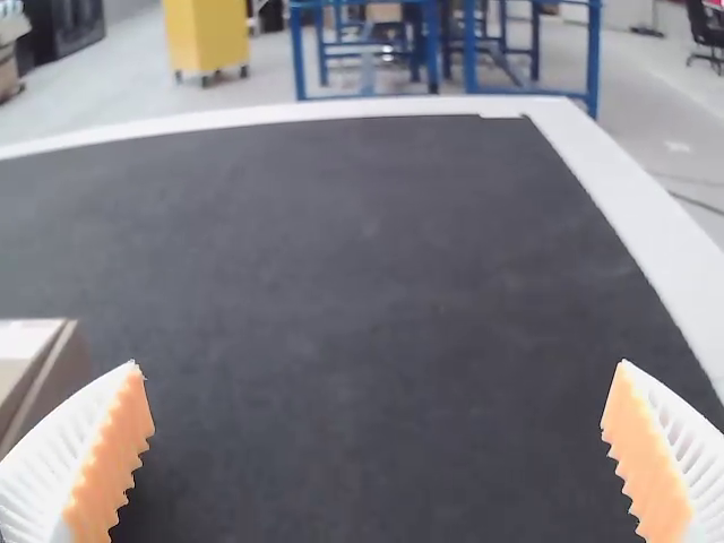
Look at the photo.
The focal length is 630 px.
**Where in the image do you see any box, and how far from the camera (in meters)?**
(28, 356), 0.280 m

